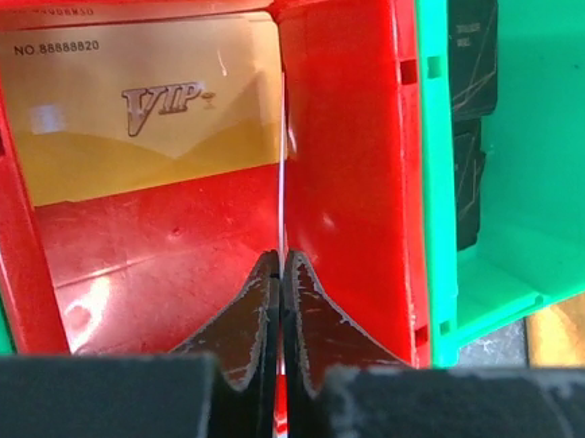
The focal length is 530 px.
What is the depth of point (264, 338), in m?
0.088
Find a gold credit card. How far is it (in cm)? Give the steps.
Position in the image: (121, 108)
Endpoints: (134, 23), (147, 186)
Span in pixels = sqrt((147 - 134)^2 + (186 - 23)^2) = 164 px
Real span: about 5.6 cm
Depth = focal length * real span / span in pixels = 530 * 5.6 / 164 = 18.1 cm
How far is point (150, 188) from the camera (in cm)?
20.0
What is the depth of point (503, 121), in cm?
26.6
